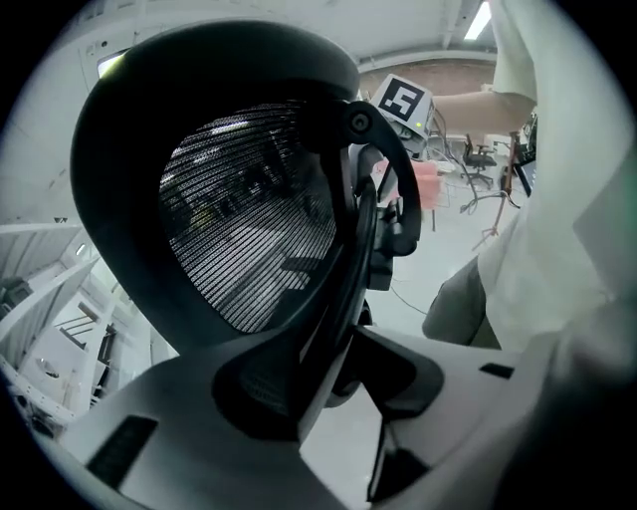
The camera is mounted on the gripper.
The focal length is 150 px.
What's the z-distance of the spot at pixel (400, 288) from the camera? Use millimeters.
1187mm
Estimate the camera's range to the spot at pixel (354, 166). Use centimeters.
24.5cm
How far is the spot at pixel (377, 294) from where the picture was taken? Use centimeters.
122.5cm
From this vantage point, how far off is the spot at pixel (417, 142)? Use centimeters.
17.7cm
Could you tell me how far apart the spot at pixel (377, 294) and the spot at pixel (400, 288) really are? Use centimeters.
20.4cm
